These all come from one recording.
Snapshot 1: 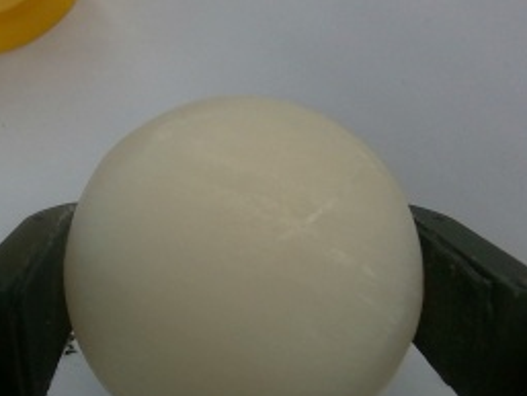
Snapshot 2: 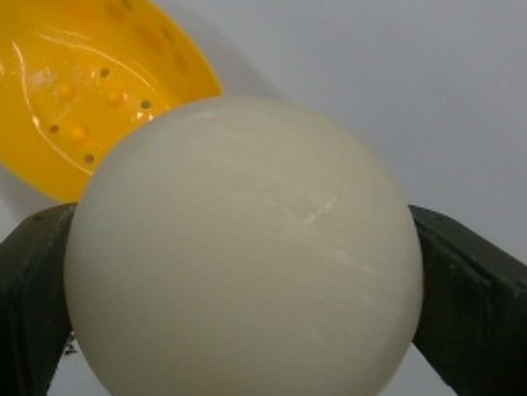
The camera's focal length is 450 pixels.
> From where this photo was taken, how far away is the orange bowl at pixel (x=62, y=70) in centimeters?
17.5 cm
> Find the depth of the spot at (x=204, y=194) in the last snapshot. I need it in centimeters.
7.6 cm
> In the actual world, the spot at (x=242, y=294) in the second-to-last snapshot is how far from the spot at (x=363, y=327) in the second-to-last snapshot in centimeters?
2.1 cm
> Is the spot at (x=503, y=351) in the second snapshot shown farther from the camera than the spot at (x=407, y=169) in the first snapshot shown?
no
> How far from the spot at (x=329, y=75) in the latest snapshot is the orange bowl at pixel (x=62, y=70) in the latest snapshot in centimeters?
11.9 cm
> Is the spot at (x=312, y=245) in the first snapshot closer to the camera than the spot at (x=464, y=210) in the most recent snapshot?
yes
